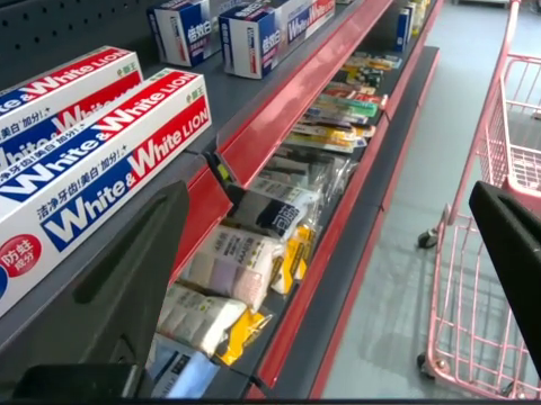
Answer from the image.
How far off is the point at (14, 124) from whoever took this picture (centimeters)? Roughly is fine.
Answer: 27
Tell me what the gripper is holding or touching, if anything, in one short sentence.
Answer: The gripper isn't holding anything; its fingers are open.
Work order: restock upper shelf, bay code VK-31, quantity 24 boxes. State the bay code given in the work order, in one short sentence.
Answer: The bay code is VK-31.
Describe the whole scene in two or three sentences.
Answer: Dark store shelves with red front edges run along an aisle, with White & White boxes on the upper shelf and plastic-wrapped packages on a lower one. A pink wire shopping cart stands on the grey floor to the right. Two dark gripper fingers reach in from the left and right sides of the view.
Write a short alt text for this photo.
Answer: Open gripper by store shelves and a shopping cart
